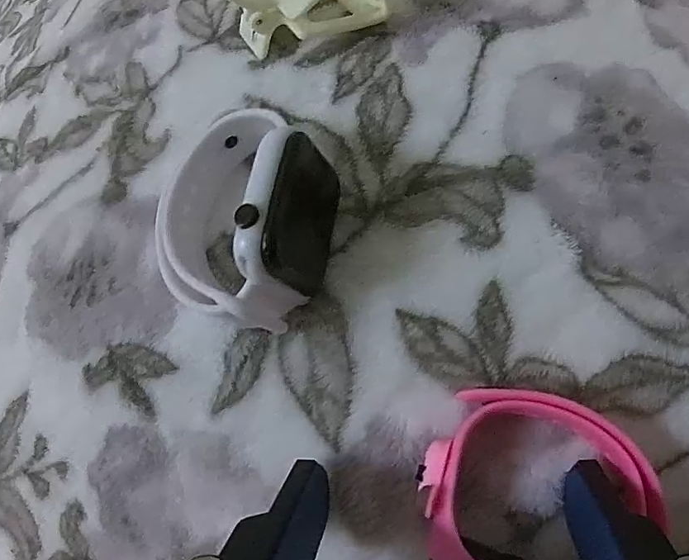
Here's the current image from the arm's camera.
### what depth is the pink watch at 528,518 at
Close to 0.084 m.

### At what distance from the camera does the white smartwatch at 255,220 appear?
Roughly 0.092 m from the viewpoint.

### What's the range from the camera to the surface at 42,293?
I'd say 0.128 m.

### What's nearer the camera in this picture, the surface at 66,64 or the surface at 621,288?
The surface at 621,288, I think.

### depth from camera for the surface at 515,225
The camera is 0.100 m from the surface at 515,225.

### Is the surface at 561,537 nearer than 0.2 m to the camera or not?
Yes.

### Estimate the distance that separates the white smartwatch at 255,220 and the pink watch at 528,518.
They're about 0.076 m apart.

